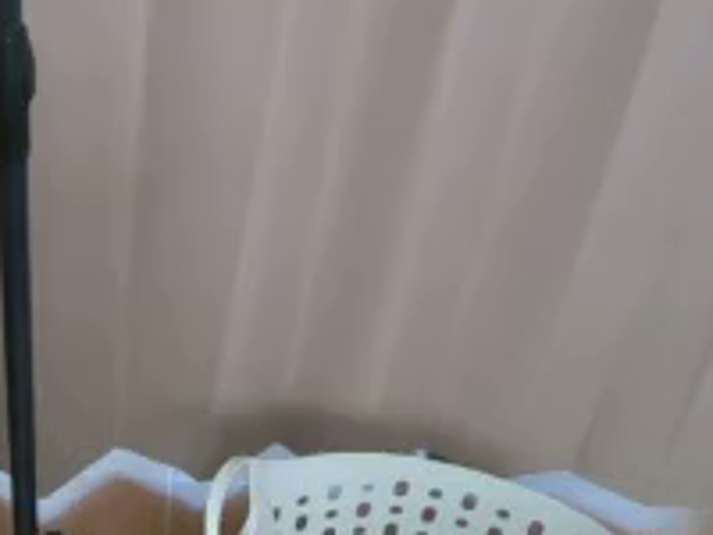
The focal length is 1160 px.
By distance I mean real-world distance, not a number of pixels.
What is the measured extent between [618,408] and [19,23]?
3.219 feet

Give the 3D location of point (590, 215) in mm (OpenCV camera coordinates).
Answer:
(239, -53, 1231)

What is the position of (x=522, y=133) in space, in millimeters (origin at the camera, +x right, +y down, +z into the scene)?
(159, -130, 1148)

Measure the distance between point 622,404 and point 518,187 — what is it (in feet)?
1.273

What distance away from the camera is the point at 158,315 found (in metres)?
1.328

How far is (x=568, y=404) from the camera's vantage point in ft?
4.736

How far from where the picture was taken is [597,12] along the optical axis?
106.0cm

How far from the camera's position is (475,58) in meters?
1.082

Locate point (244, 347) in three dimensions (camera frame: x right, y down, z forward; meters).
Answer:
(-0.130, 0.093, 1.316)

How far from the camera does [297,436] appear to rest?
1.458 m

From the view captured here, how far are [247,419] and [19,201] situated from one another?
68.1cm

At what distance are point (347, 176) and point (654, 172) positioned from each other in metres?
0.306

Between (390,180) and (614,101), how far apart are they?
22.7 centimetres

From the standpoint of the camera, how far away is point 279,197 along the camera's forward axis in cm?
117.4

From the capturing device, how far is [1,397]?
4.499 feet

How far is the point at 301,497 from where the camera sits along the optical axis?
1.171 meters

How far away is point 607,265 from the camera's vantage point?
1284 mm

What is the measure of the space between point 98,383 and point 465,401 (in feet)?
1.461
